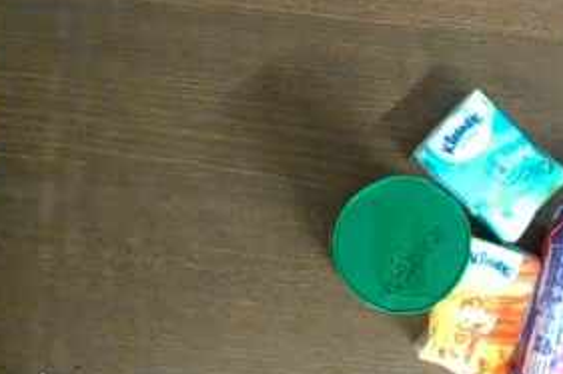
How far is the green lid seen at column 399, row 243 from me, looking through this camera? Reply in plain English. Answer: Along the camera's viewing axis, the green lid seen at column 399, row 243 is 31.0 cm out.
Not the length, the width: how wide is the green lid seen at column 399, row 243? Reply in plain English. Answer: The green lid seen at column 399, row 243 has a width of 6.4 cm.
